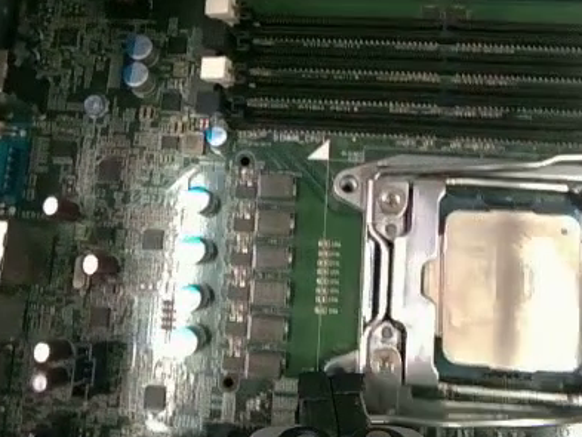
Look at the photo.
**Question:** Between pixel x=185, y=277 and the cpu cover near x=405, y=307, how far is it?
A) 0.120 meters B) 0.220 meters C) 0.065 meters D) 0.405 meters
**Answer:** C

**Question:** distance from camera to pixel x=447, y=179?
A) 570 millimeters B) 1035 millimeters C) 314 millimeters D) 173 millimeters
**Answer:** D

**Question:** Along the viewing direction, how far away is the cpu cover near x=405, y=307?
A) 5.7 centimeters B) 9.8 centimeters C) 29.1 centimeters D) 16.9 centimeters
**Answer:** D

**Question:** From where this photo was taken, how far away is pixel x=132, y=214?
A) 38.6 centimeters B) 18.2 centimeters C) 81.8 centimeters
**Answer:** B

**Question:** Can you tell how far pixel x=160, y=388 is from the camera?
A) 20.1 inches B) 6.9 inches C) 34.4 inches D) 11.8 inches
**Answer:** B

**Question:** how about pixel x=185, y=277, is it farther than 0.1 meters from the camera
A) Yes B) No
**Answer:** A

